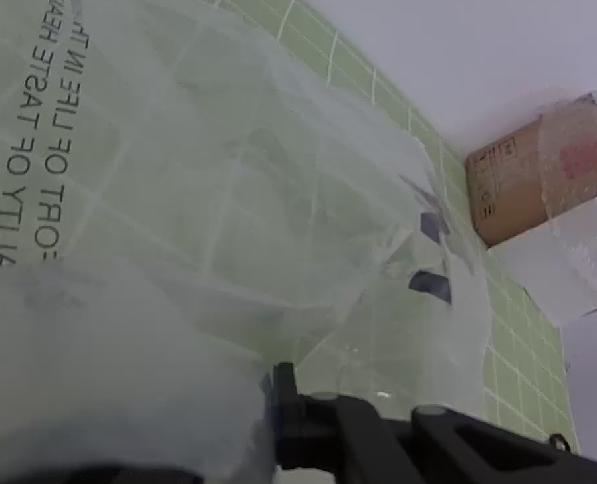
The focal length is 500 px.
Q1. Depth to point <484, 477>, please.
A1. about 3 inches

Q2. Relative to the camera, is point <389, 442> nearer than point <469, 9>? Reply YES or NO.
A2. YES

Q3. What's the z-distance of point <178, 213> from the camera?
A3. about 7 inches

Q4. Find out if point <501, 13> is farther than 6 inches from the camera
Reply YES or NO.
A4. YES

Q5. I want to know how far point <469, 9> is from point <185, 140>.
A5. about 13 inches

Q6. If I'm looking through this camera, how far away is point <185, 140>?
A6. about 8 inches

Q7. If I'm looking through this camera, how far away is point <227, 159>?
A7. about 9 inches

